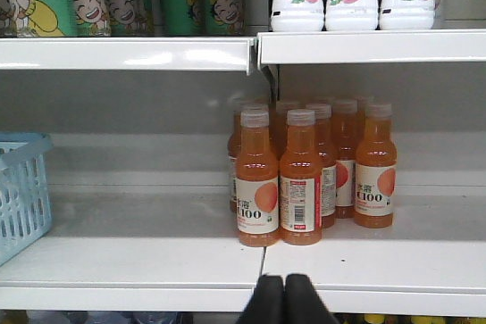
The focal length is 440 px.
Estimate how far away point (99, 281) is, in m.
0.57
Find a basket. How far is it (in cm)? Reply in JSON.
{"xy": [24, 208], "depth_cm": 63.9}
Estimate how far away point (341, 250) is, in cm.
64.4
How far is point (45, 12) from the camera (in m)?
0.49
